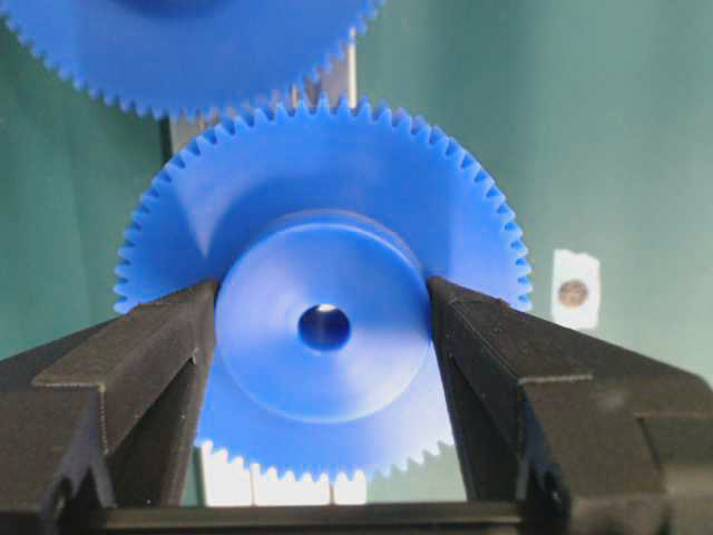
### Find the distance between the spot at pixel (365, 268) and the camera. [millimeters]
157 millimeters.

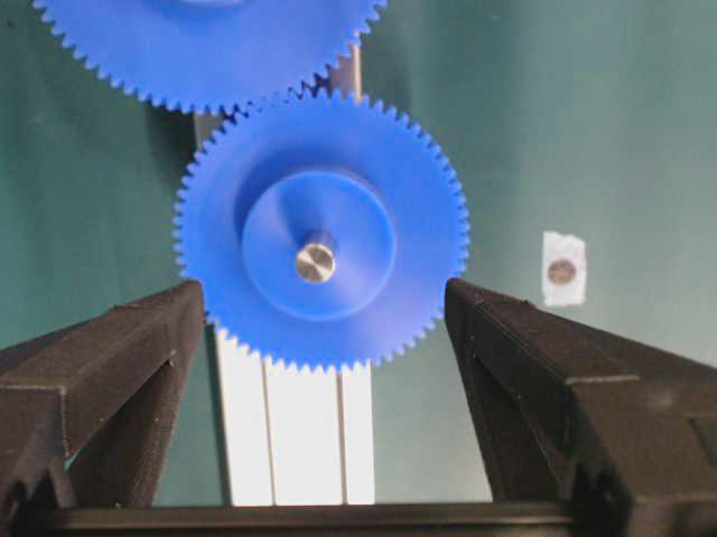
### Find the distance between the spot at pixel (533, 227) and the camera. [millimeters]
297 millimeters.

